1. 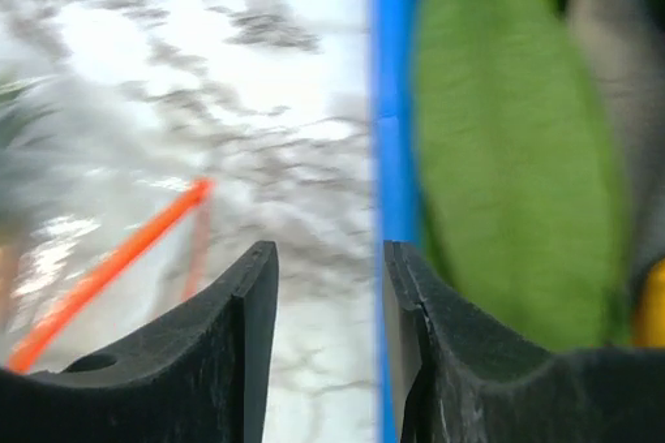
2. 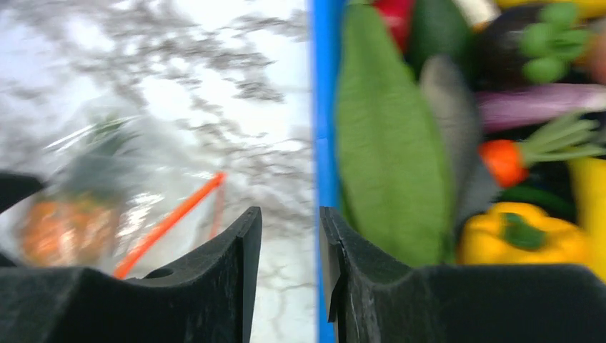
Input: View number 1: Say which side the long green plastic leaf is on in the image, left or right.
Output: right
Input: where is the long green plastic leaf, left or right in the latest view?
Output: right
